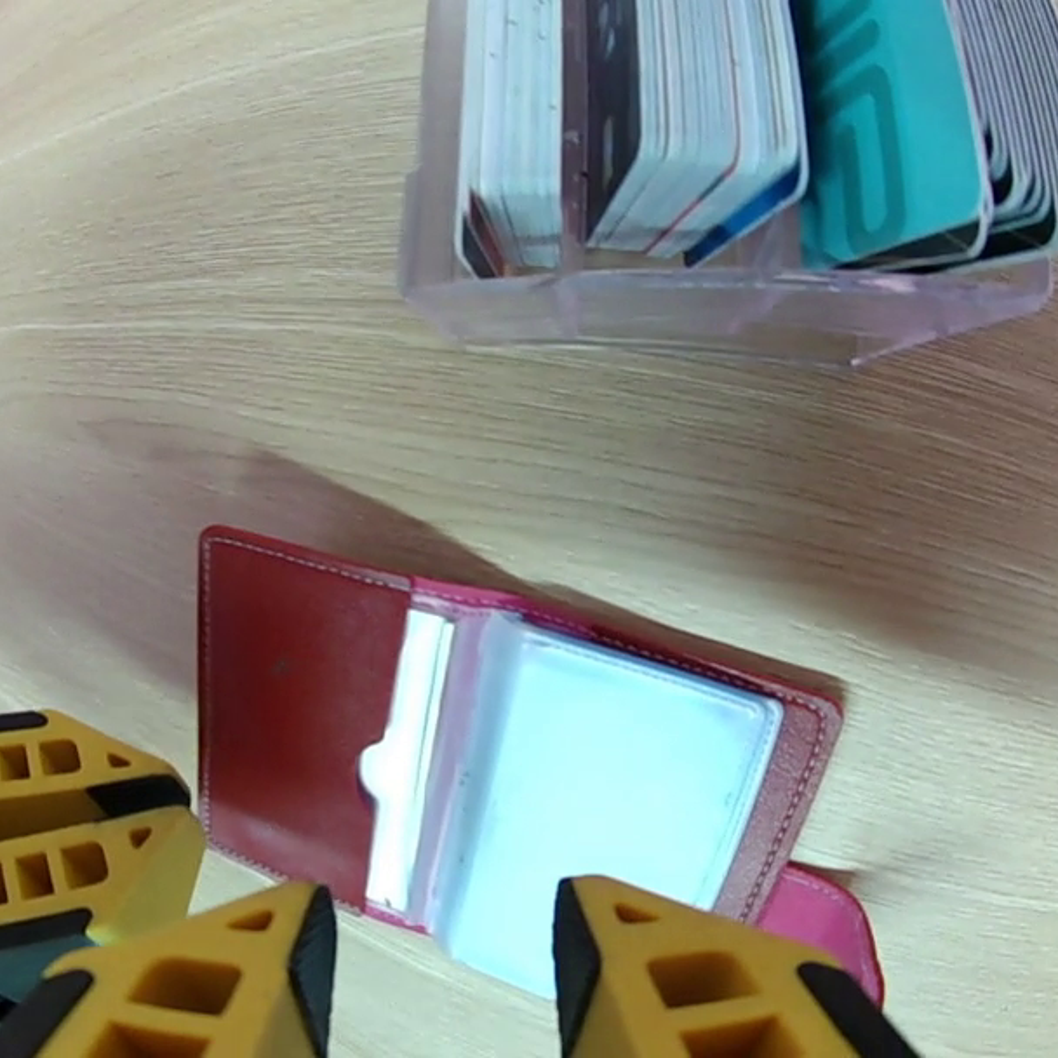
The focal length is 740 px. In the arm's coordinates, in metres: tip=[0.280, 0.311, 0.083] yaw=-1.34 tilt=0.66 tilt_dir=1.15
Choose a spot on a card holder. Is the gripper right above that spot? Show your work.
Card holder: at (432, 747)
Going straight down, the gripper lands at: (612, 754)
Error right in the image ≈ -0.045 m
Error up in the image ≈ -0.006 m
Image right, in the arm's axes = (cos(yaw), sin(yaw)) = (cos(-1.34), sin(-1.34)) = (0.229, -0.973)
Image up, in the arm's axes = (-sin(yaw), cos(yaw)) = (0.973, 0.229)
Move = error right × image right + error up × image up = -0.045 × (0.229, -0.973) + (-0.006) × (0.973, 0.229) = (-0.016, 0.042) m
Target = tip + move = (0.280, 0.311) + (-0.016, 0.042) = (0.264, 0.353) m
Length of the move = √((-0.016)² + 0.042²) = 0.045 m
Lined up (within 0.02 m)? 0.045 ≥ 0.02, so no
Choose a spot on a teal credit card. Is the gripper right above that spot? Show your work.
Teal credit card: at (900, 181)
Going straight down, the gripper lands at: (612, 754)
Error right in the image ≈ 0.054 m
Error up in the image ≈ 0.090 m
Image right, in the arm's axes = (cos(yaw), sin(yaw)) = (cos(-1.34), sin(-1.34)) = (0.229, -0.973)
Image up, in the arm's axes = (-sin(yaw), cos(yaw)) = (0.973, 0.229)
Move = error right × image right + error up × image up = 0.054 × (0.229, -0.973) + 0.090 × (0.973, 0.229) = (0.100, -0.032) m
Target = tip + move = (0.280, 0.311) + (0.100, -0.032) = (0.380, 0.279) m
Length of the move = √(0.100² + (-0.032)²) = 0.105 m
Lined up (within 0.02 m)? 0.105 ≥ 0.02, so no
